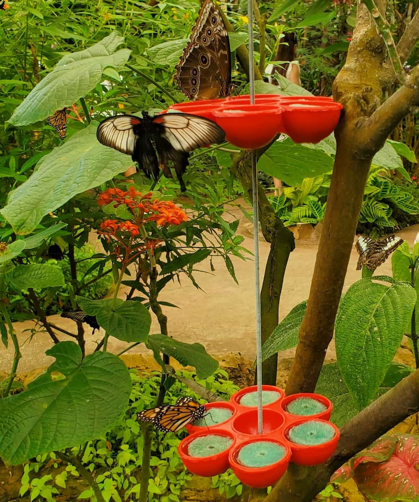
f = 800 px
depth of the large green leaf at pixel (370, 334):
859 millimeters
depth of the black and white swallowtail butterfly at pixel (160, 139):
765 millimeters
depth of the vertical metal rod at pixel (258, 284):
802 millimeters
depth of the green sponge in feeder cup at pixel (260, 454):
769 millimeters
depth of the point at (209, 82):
880 millimeters
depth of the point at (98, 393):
1061 millimeters
